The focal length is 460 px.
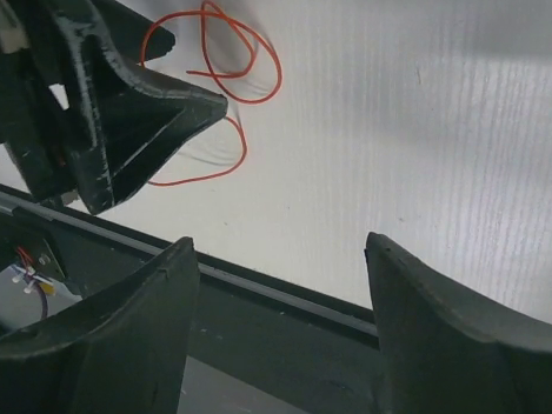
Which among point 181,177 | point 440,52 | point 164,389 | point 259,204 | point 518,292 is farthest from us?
point 181,177

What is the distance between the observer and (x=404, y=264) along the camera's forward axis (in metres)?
0.113

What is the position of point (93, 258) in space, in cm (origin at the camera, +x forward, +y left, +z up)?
(48.1, 19.0, -5.3)

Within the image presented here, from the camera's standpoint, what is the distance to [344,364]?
36.0 centimetres

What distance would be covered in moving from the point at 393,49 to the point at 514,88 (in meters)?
0.053

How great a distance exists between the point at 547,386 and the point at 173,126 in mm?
189

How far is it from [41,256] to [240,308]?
27.1 cm

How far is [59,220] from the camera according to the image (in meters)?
0.490

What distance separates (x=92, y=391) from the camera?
69mm

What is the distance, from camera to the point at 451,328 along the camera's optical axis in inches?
2.97

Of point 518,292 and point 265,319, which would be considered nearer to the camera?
point 518,292

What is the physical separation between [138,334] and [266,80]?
0.596 ft

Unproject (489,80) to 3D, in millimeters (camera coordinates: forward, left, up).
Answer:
(186, -89, 53)

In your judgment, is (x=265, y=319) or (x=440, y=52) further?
(x=265, y=319)

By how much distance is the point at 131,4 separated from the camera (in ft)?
0.854

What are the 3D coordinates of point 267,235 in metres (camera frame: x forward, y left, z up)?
(0.321, 0.006, -0.019)

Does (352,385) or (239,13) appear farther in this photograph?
(352,385)

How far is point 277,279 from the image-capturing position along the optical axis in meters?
0.347

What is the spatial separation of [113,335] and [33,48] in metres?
0.111

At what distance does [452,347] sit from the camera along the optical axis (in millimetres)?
75

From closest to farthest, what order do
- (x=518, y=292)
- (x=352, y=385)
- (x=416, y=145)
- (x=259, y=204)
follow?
1. (x=416, y=145)
2. (x=518, y=292)
3. (x=259, y=204)
4. (x=352, y=385)

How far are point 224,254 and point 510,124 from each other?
0.234 metres

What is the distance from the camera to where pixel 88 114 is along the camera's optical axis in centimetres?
15.8
